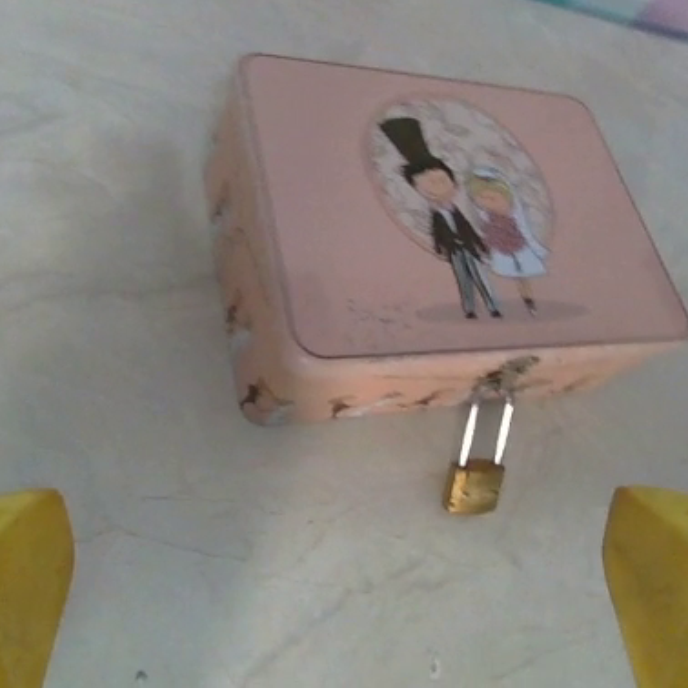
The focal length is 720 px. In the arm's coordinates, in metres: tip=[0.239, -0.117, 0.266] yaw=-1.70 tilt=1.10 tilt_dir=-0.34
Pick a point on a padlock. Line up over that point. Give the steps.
Padlock: pixel (472, 486)
Spot straight below the gripper: (92, 676)
Gap right in the picture ≈ 0.173 m
Gap up in the picture ≈ 0.088 m
Picture right, in the arm's axes = (cos(yaw), sin(yaw)) = (cos(-1.70), sin(-1.70)) = (-0.129, -0.992)
Picture up, in the arm's axes = (-sin(yaw), cos(yaw)) = (0.992, -0.129)
Move = gap right * picture right + gap up * picture up = 0.173 * (-0.129, -0.992) + 0.088 * (0.992, -0.129) = (0.065, -0.183) m
Target = tip + move = (0.239, -0.117) + (0.065, -0.183) = (0.304, -0.300) m
Length of the move = sqrt(0.065^2 + (-0.183)^2) = 0.194 m
Already lined up (within 0.02 m)? 0.194 >= 0.02, so no
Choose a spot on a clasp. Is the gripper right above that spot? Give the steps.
Clasp: pixel (506, 379)
Spot straight below the gripper: (92, 676)
Gap right in the picture ≈ 0.174 m
Gap up in the picture ≈ 0.131 m
Picture right, in the arm's axes = (cos(yaw), sin(yaw)) = (cos(-1.70), sin(-1.70)) = (-0.129, -0.992)
Picture up, in the arm's axes = (-sin(yaw), cos(yaw)) = (0.992, -0.129)
Move = gap right * picture right + gap up * picture up = 0.174 * (-0.129, -0.992) + 0.131 * (0.992, -0.129) = (0.108, -0.190) m
Target = tip + move = (0.239, -0.117) + (0.108, -0.190) = (0.347, -0.307) m
Length of the move = sqrt(0.108^2 + (-0.190)^2) = 0.219 m
Lined up (within 0.02 m)? 0.219 >= 0.02, so no
